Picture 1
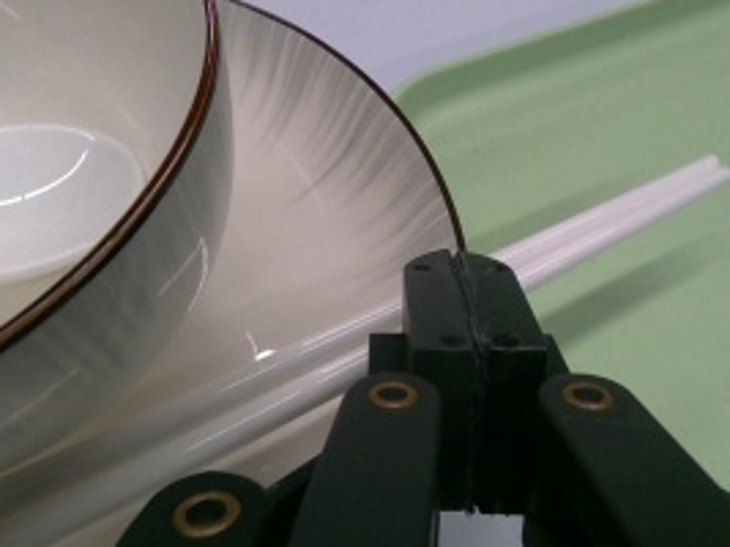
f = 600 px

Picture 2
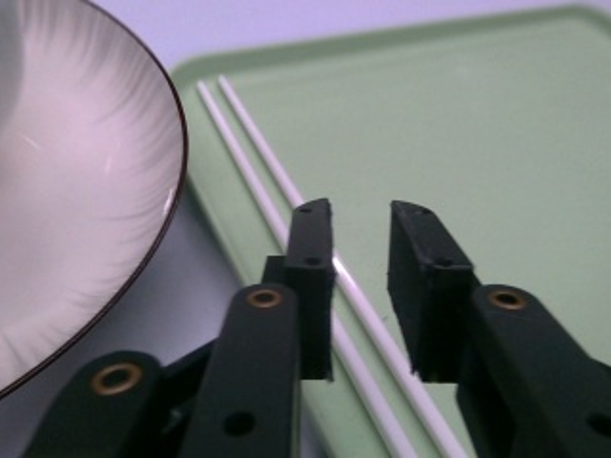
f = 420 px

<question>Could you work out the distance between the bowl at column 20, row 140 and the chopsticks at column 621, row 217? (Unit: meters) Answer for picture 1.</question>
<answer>roughly 0.15 metres</answer>
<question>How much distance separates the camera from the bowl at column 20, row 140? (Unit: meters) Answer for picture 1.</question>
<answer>roughly 0.13 metres</answer>
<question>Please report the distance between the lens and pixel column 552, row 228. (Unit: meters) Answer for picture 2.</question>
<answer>roughly 0.21 metres</answer>
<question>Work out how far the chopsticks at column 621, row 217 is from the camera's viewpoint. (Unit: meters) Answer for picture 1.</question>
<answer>roughly 0.17 metres</answer>
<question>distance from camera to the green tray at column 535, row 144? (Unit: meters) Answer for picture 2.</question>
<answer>roughly 0.24 metres</answer>
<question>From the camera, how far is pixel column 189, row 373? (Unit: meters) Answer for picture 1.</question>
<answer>roughly 0.14 metres</answer>
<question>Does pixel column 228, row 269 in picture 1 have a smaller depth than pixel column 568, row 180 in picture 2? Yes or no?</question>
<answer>yes</answer>
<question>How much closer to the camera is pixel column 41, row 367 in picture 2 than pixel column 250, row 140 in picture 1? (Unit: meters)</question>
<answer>0.06 metres</answer>
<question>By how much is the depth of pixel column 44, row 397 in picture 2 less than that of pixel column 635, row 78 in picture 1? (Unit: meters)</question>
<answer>0.07 metres</answer>
